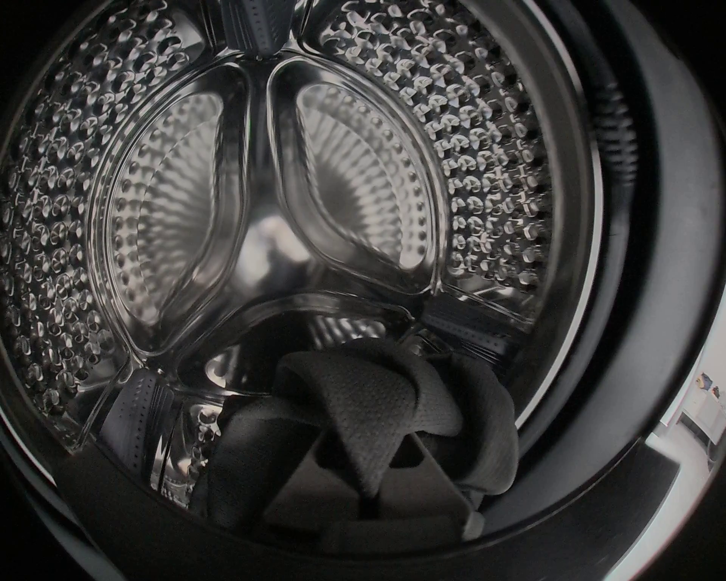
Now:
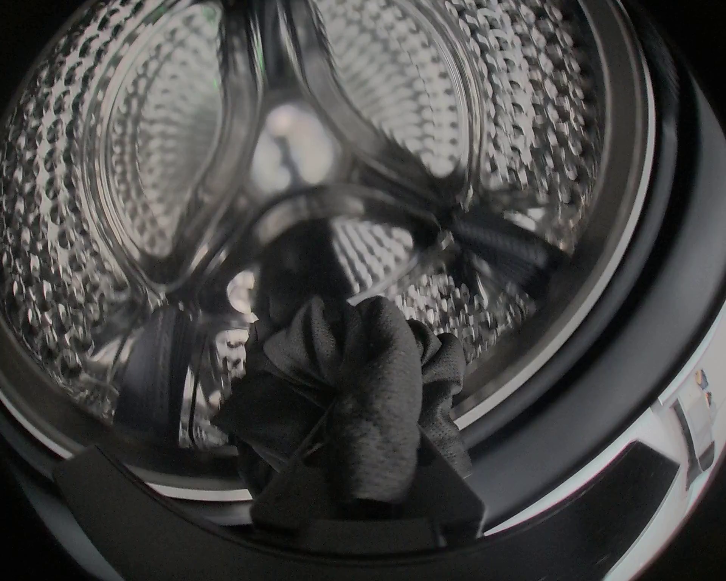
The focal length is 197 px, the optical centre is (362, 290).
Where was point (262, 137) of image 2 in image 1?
[247, 240]
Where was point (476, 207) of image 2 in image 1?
[443, 295]
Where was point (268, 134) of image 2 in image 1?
[252, 239]
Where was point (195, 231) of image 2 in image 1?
[182, 310]
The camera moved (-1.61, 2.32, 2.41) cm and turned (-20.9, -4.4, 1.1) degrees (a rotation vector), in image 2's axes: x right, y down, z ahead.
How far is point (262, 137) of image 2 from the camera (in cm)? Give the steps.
Match in image 1: (247, 240)
Lens distortion: too large to triangulate
Depth by eye ≈ 14.0 cm
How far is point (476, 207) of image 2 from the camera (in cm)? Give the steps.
Match in image 1: (443, 295)
Lens distortion: too large to triangulate
Depth by eye ≈ 24.5 cm
